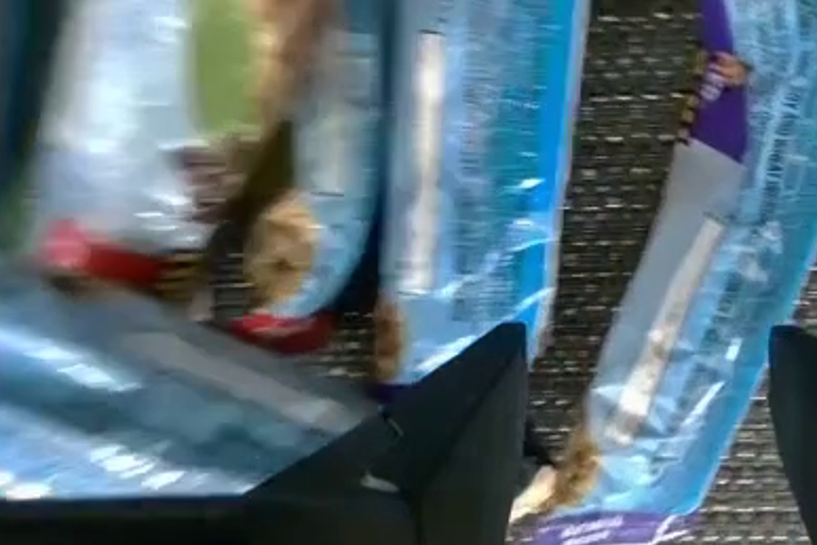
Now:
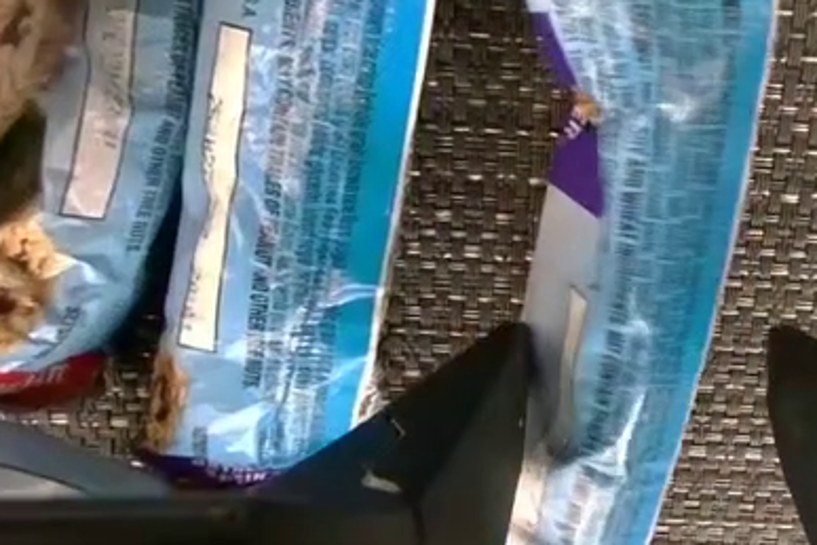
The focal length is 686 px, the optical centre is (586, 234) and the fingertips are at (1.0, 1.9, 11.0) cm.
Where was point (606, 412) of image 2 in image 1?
[726, 318]
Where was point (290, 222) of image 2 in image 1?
[486, 183]
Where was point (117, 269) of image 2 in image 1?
[349, 236]
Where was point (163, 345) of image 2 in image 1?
[383, 294]
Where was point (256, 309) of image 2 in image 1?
[461, 257]
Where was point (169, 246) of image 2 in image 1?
[383, 215]
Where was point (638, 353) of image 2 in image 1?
[762, 271]
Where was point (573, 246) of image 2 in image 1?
[710, 181]
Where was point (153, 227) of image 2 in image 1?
[371, 200]
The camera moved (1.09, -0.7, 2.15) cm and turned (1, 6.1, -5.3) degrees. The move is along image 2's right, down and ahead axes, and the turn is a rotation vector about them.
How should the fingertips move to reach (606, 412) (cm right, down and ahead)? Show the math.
Match in image 1: (726, 318)
Lens distortion: small
With the camera's turn undone = (726, 318) rotated by (-1, -6.1, 5.3) degrees = (643, 338)
Shift in y = 338 − 412 = -74 px
Pixels from centre = 338 − 234 = 104 px
Depth = (focal length × move down − pixels from centre × move ahead) ÷ shift = (686 × (-0.7) − 104 × 2.15) ÷ (-74) = (-480.2 − 223.6) ÷ (-74) = -703.8 ÷ (-74) = 9.5 cm
Right of the camera = (x − centre x) × depth ÷ focal length = (606 − 586) × 9.5 ÷ 686 = 0.3 cm
Down from the camera = (y − centre y) × depth ÷ focal length = (412 − 234) × 9.5 ÷ 686 = 2.5 cm
Offset = (right, down, depth) − fingertips = (0.3, 2.5, 9.5) − (1.0, 1.9, 11.0) = (-0.7, 0.6, -1.5) cm
Between the fingers? yes
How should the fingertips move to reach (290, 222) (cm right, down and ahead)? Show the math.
Match in image 1: (486, 183)
Lens distortion: small
With the camera's turn undone = (486, 183) rotated by (-1, -6.1, 5.3) degrees = (415, 181)
Shift in x = 415 − 290 = 125 px
Pixels from centre = 415 − 586 = -171 px
Depth = (focal length × move right − pixels from centre × move ahead) ÷ shift = (686 × 1.09 − (-171) × 2.15) ÷ 125 = (747.74 − (-367.65)) ÷ 125 = 1115.39 ÷ 125 = 8.9 cm
Right of the camera = (x − centre x) × depth ÷ focal length = (290 − 586) × 8.9 ÷ 686 = -3.8 cm
Down from the camera = (y − centre y) × depth ÷ focal length = (222 − 234) × 8.9 ÷ 686 = -0.2 cm
Offset = (right, down, depth) − fingertips = (-3.8, -0.2, 8.9) − (1.0, 1.9, 11.0) = (-4.8, -2.1, -2.1) cm
Between the fingers? no
